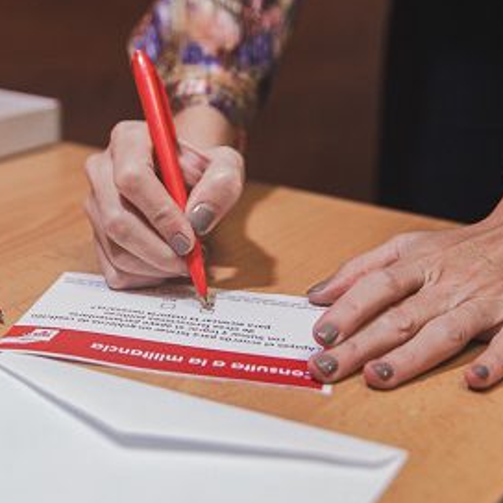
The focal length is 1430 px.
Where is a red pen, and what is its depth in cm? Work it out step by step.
Position in the image: (167, 152)
Edges: (139, 50), (208, 306)
Size in the image = √((208 - 139)² + (306 - 50)²) = 265 px
Actual size ≈ 13.5 cm
Depth = focal length × actual size / size in the image = 1430 × 13.5 / 265 = 72.8 cm
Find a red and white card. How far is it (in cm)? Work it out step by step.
Position in the image: (172, 331)
Edges: (10, 328), (317, 346)
Size in the image = √((317 - 10)² + (346 - 328)²) = 308 px
Actual size ≈ 14.3 cm
Depth = focal length × actual size / size in the image = 1430 × 14.3 / 308 = 66.4 cm
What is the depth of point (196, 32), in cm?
90.0
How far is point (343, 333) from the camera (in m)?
0.644
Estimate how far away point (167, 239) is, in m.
0.694
